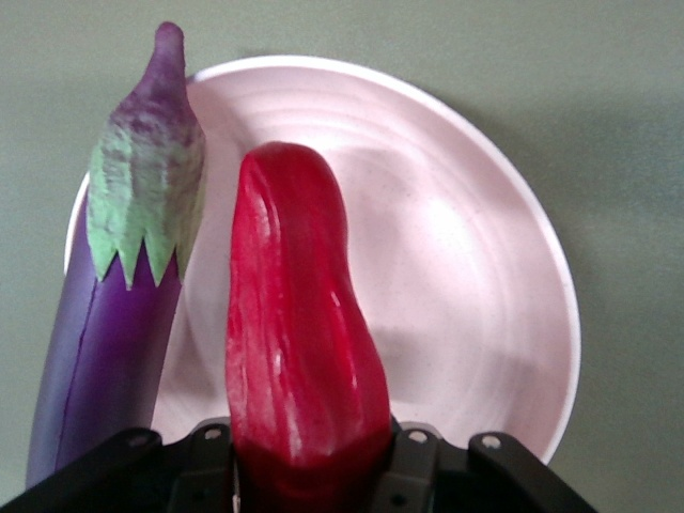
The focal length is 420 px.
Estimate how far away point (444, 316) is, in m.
0.158
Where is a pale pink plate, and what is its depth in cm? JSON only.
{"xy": [481, 268], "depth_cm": 14.8}
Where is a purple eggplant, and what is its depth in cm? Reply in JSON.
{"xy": [102, 332], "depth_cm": 13.0}
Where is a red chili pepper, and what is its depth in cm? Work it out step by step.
Position in the image: (294, 321)
Endpoints: (227, 336), (362, 316)
Size in the image = sqrt((362 - 227)^2 + (336 - 316)^2) = 136 px
Actual size: about 3.6 cm
Depth = focal length * actual size / size in the image = 420 * 3.6 / 136 = 11.1 cm
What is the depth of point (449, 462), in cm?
10.7
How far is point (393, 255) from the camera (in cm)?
15.8
